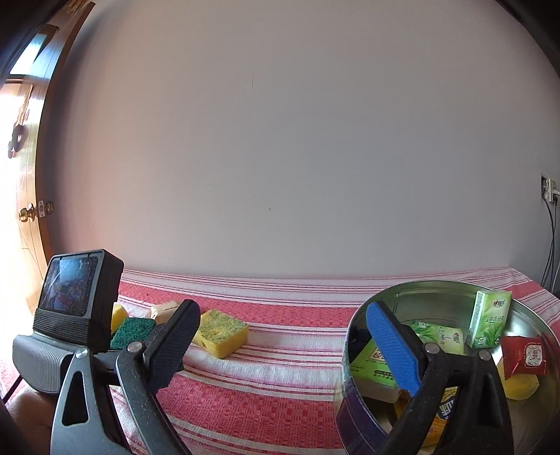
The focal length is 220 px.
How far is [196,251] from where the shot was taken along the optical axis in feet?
1.450

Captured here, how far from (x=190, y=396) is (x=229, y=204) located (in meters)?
0.333

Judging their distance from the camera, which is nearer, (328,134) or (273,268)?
(328,134)

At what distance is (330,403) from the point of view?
0.512ft

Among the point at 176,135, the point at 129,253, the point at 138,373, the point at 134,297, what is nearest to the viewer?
the point at 138,373

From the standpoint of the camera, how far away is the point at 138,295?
13.56 inches

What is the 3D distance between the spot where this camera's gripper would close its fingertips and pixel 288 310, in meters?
0.202

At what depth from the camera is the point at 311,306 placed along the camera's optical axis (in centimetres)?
32.7

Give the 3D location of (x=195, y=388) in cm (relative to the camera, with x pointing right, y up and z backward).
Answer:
(-8.8, -15.1, -17.1)

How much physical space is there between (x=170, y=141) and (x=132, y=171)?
134mm

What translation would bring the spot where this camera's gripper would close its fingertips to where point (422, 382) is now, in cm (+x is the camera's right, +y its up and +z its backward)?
(4.6, -1.1, 8.0)

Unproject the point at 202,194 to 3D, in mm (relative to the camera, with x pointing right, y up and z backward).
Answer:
(-157, 93, -406)

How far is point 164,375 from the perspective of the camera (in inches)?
2.53

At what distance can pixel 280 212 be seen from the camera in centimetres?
39.8

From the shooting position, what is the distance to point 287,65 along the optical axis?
12.23 inches

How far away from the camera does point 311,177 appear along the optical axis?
1.226ft

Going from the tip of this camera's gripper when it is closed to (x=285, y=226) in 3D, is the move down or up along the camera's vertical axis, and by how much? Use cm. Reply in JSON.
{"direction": "up", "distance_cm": 6.3}

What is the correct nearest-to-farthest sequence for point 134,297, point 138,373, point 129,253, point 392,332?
point 138,373, point 392,332, point 134,297, point 129,253

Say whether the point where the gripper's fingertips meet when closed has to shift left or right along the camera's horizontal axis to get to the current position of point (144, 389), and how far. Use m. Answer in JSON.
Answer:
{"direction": "left", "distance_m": 0.042}

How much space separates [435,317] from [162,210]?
0.546m

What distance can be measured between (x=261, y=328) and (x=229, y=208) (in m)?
0.236

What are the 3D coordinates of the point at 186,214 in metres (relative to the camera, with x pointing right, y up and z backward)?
(-0.198, 0.056, -0.423)

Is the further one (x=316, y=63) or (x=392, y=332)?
(x=316, y=63)

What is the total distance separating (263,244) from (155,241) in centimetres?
26.3

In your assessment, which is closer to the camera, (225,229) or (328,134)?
(328,134)

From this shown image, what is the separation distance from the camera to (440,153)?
323 millimetres

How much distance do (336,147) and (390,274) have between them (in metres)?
0.276
